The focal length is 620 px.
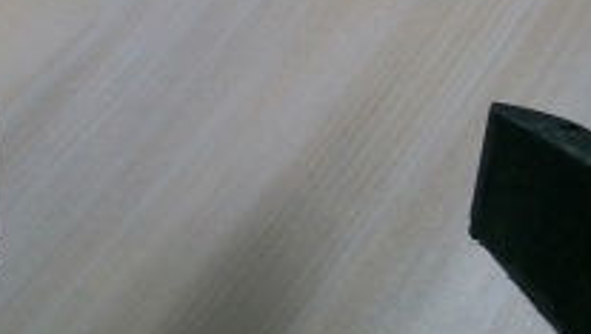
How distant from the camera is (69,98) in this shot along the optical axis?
155 millimetres

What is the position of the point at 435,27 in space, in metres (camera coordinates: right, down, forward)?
(0.038, -0.039, 0.180)

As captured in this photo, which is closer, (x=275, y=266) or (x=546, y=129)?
(x=546, y=129)

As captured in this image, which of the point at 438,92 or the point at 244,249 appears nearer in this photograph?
the point at 244,249

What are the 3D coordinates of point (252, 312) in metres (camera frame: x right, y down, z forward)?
(-0.011, 0.033, 0.147)

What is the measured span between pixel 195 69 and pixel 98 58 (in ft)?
0.087

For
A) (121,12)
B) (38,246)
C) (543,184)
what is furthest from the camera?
(121,12)

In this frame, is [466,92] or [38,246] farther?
[466,92]

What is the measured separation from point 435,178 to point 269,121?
0.044m

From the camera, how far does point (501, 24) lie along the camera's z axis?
0.183 meters

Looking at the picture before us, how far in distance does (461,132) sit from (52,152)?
0.105m

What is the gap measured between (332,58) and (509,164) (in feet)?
0.275

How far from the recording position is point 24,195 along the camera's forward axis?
14.6cm

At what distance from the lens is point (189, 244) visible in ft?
0.490

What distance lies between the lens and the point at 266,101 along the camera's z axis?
0.164 metres

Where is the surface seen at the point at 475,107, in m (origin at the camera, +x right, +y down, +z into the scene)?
(0.046, -0.016, 0.174)

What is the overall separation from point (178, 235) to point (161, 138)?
0.083 feet

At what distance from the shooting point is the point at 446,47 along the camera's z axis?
0.585 feet

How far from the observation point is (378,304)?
6.02 inches

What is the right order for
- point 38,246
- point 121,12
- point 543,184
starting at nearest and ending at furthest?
point 543,184 < point 38,246 < point 121,12

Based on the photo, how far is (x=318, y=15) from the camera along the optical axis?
175 mm

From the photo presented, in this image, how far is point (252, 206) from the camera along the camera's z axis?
0.508ft

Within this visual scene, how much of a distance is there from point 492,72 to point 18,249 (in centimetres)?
13.2
